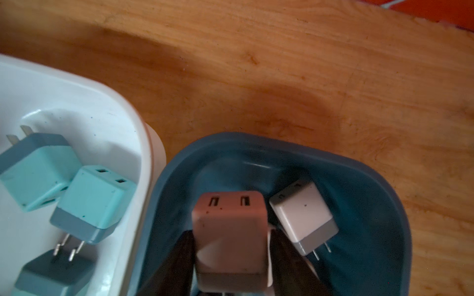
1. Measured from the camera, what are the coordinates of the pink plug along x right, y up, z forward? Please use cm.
[-0.2, -3.4, 8.0]
